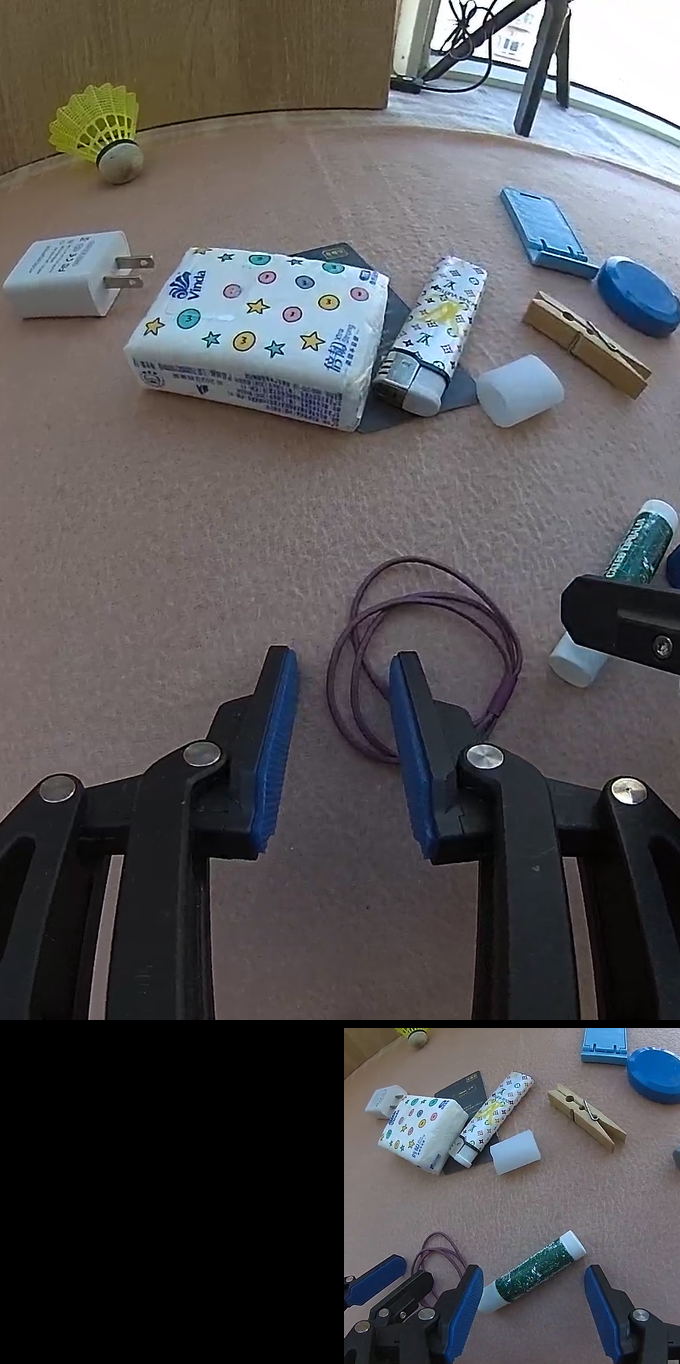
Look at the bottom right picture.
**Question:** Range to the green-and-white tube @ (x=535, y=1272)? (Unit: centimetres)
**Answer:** 12.9 centimetres

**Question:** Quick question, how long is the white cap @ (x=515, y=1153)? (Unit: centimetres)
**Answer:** 3.2 centimetres

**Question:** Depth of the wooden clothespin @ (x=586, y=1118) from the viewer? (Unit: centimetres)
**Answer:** 14.1 centimetres

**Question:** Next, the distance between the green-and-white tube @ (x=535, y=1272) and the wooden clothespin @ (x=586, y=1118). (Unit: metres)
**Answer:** 0.103 metres

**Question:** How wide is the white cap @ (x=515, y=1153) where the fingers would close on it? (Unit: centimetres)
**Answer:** 2.2 centimetres

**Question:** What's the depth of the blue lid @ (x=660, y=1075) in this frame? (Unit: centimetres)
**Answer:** 12.8 centimetres

